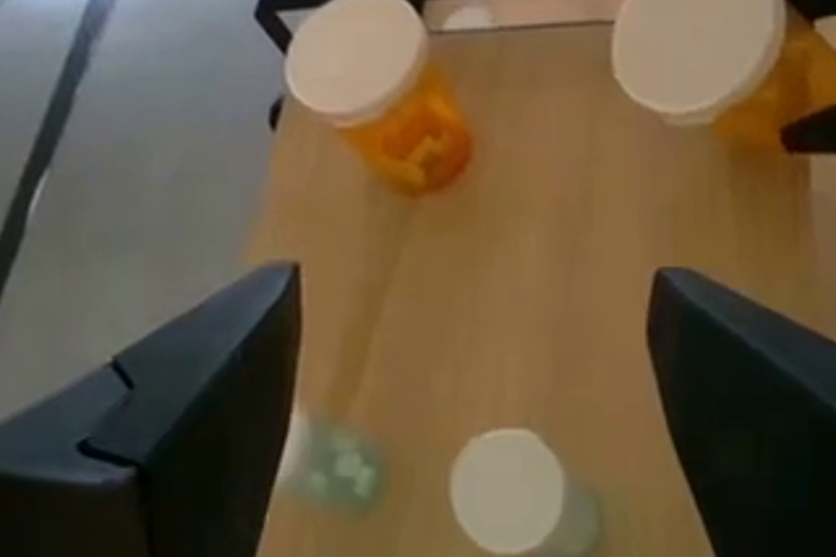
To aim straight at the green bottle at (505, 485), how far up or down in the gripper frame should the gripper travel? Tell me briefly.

Target offset 8.3 cm down.

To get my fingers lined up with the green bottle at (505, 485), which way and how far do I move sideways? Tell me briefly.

Maybe 1.4 cm to the right.

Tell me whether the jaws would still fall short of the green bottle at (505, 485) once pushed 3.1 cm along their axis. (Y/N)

Y

